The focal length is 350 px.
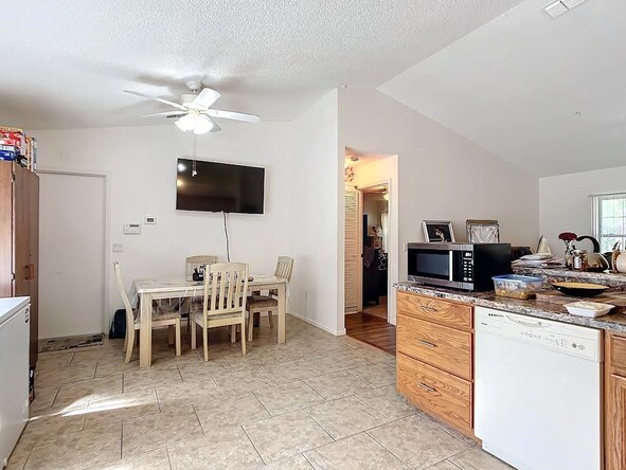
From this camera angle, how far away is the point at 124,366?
3367mm

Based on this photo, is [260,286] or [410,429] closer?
[410,429]

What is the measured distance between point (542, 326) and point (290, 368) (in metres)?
2.25

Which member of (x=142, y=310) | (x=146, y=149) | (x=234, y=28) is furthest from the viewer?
(x=146, y=149)

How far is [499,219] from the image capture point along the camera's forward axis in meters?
5.91

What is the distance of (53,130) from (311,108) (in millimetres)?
3221

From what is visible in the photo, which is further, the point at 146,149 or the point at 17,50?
the point at 146,149

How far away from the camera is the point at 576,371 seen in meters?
1.53

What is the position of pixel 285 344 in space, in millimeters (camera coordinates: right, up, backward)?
(-311, -1248, -4040)

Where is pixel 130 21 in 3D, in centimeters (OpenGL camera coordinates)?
(-115, 135, -223)

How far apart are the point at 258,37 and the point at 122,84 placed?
1.38m

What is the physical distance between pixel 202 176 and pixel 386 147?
2.56 metres

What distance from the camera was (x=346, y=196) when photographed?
18.4 ft

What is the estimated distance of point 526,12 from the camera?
114 inches

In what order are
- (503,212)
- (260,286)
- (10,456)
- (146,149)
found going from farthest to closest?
1. (503,212)
2. (146,149)
3. (260,286)
4. (10,456)

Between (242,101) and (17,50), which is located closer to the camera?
(17,50)

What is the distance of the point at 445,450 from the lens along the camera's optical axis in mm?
2026

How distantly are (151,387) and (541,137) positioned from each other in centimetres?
577

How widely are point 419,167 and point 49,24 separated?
169 inches

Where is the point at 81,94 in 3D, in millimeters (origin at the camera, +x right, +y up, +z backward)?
(-2125, 1290, -3260)

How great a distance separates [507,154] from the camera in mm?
5726

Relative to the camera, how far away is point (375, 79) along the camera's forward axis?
4.26 metres

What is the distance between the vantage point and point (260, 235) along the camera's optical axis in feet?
17.9
